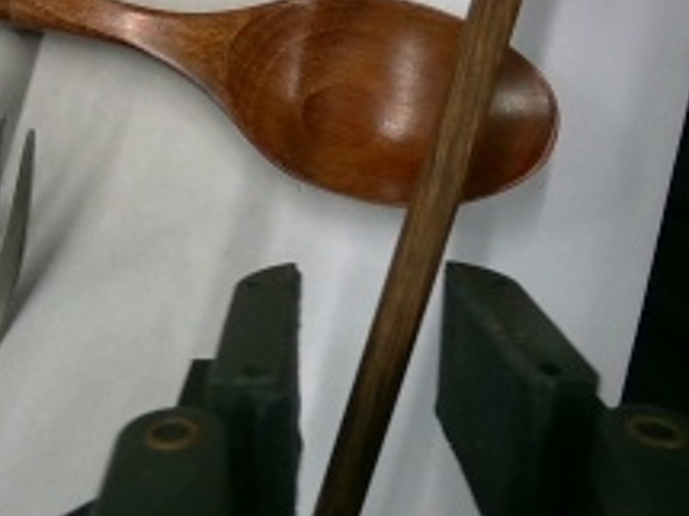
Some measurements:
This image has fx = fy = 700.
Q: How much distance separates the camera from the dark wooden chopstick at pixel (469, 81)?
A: around 8cm
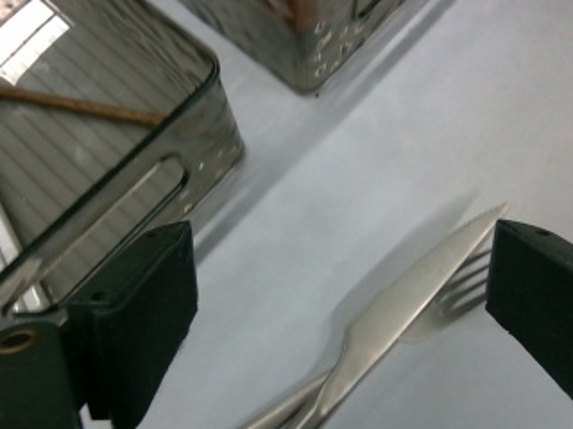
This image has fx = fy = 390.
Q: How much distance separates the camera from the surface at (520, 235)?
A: around 8cm
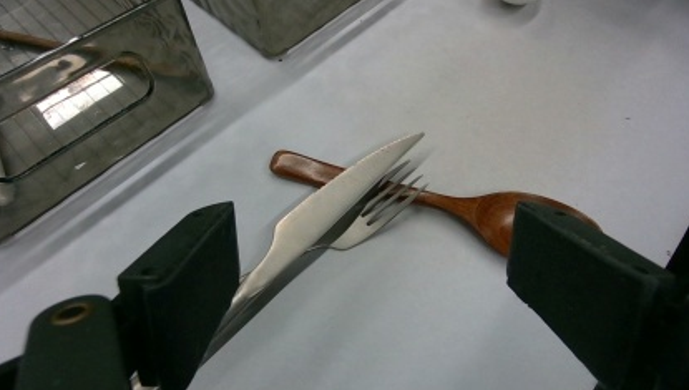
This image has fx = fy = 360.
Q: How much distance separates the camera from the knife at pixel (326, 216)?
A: around 19cm
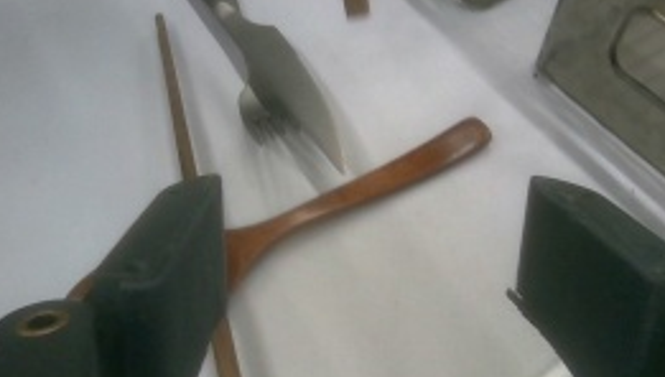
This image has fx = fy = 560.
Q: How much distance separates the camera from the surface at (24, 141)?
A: around 25cm
